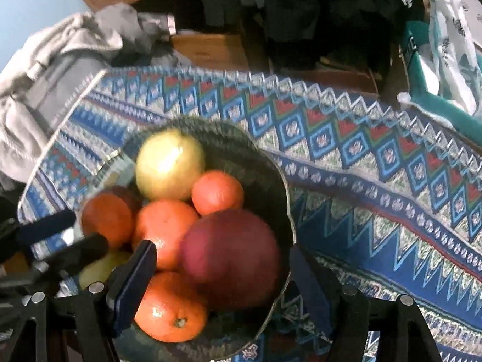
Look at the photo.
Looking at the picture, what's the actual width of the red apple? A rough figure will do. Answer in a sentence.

The red apple is roughly 57 mm across.

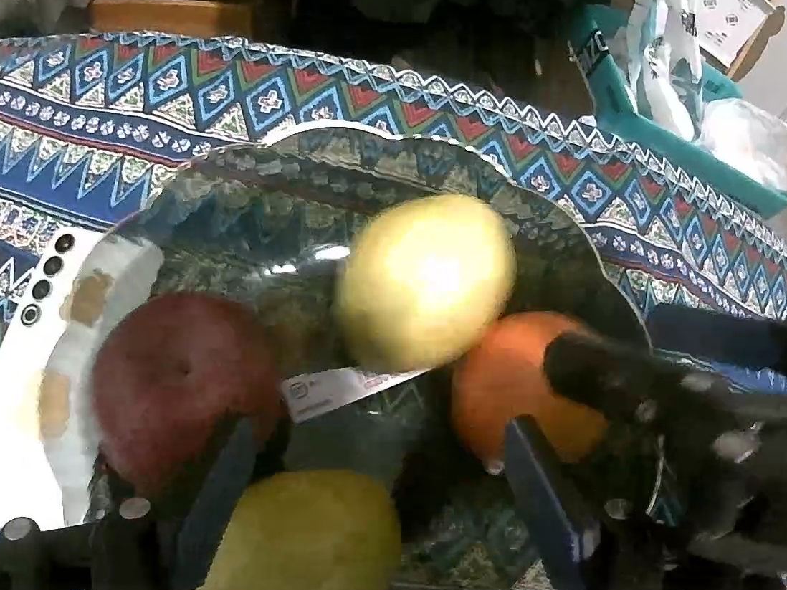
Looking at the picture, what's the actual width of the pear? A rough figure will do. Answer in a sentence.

The pear is roughly 73 mm across.

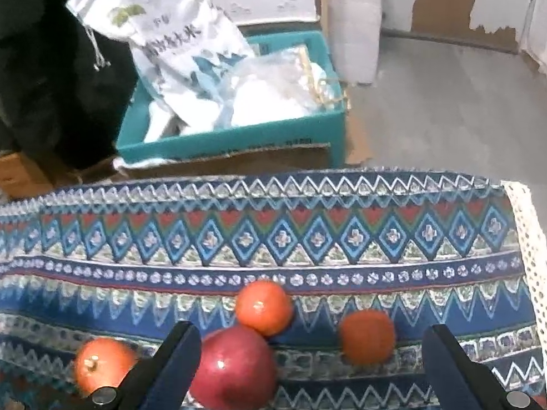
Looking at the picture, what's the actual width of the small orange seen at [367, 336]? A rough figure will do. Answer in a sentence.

The small orange seen at [367, 336] is roughly 43 mm across.

